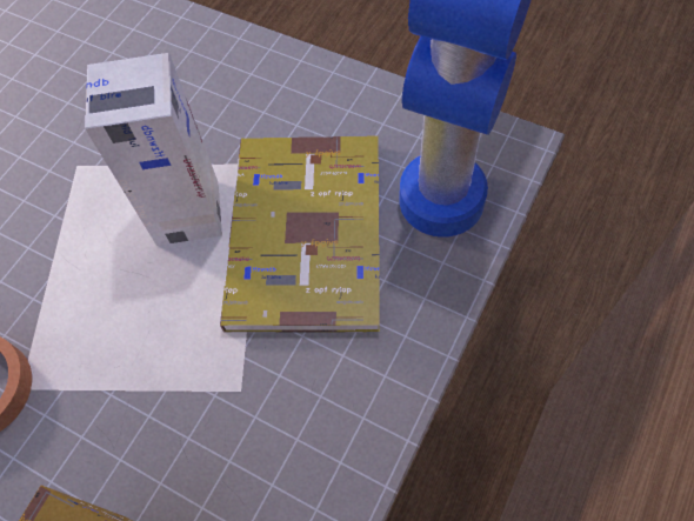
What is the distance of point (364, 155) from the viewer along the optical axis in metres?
0.712

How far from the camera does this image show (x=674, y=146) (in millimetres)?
1629

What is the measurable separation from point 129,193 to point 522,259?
1.077 metres

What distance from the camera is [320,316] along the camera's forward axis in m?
0.628

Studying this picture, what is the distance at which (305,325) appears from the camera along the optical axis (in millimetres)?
625

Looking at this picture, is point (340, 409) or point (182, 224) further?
point (182, 224)

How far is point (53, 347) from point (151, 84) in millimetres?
278

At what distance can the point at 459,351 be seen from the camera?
625mm

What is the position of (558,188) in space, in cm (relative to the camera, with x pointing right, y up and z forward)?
(49.7, 16.9, 158.8)

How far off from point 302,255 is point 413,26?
25.9 cm

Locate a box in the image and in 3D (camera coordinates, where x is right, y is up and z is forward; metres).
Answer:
(153, 147), at (-0.160, 0.093, 0.556)

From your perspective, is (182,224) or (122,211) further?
(122,211)

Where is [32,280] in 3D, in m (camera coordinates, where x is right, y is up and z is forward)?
(-0.319, -0.020, 0.680)

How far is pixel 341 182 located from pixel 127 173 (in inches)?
8.58

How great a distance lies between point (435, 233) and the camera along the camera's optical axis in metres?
0.673

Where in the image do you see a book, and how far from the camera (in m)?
[304, 236], 0.669 m

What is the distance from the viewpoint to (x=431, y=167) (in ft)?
2.017

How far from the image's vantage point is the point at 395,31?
1.849 m

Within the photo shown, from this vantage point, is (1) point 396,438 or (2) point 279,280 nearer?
(1) point 396,438
